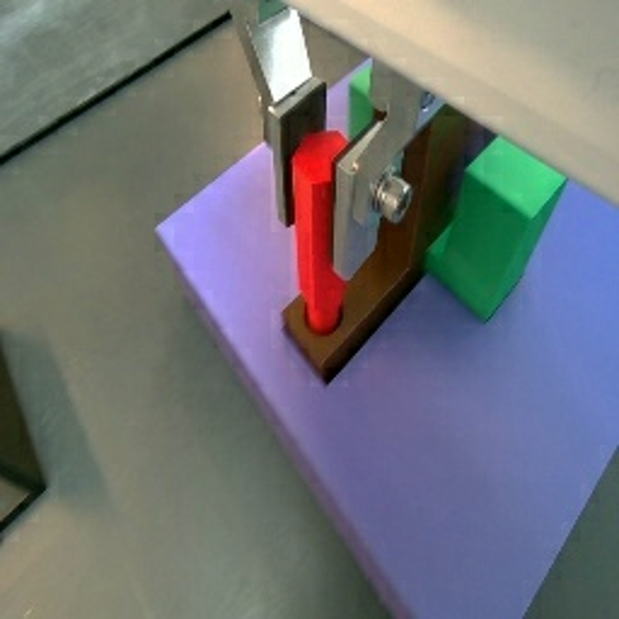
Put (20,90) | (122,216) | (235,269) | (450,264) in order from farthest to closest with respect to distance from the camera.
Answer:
1. (20,90)
2. (122,216)
3. (235,269)
4. (450,264)

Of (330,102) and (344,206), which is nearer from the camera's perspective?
(344,206)

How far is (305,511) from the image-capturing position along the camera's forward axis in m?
0.207

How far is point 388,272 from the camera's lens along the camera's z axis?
190mm

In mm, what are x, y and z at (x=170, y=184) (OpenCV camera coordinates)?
(-116, -81, 329)

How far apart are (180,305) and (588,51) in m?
0.257

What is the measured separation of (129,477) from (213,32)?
0.378m

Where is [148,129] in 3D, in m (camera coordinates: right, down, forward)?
(-0.150, -0.131, 0.365)

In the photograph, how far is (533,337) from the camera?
0.592 feet

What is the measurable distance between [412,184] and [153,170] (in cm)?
25.9

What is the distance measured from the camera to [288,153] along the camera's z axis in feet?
0.442

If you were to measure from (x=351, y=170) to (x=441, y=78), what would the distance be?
0.047 metres

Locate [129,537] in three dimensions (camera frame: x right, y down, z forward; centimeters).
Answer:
(-9.7, 9.6, 20.8)

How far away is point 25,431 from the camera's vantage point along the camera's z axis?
0.236 meters

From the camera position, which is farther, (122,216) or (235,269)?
(122,216)

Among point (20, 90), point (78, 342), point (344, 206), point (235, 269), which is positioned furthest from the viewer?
point (20, 90)

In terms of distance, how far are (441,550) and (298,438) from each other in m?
0.066

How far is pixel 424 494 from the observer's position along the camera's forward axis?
0.155 m

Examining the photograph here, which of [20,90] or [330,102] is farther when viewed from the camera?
[20,90]

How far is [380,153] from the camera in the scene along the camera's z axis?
0.366ft

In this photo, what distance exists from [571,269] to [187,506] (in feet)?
0.752

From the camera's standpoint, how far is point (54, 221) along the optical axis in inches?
12.66

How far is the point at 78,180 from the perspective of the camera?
34.1 centimetres
